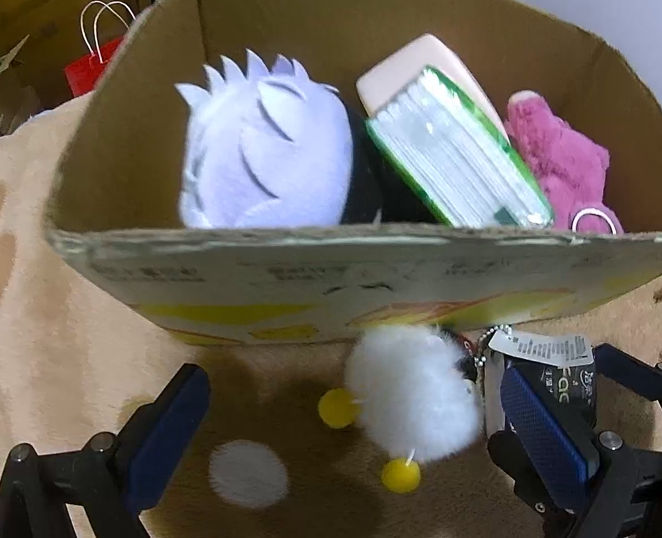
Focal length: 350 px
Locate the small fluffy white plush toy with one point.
(412, 398)

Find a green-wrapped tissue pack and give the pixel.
(457, 159)

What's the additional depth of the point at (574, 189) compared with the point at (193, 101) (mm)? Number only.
59

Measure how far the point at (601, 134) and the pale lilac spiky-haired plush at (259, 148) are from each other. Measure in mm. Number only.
209

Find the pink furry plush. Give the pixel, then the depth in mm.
(563, 159), 139 mm

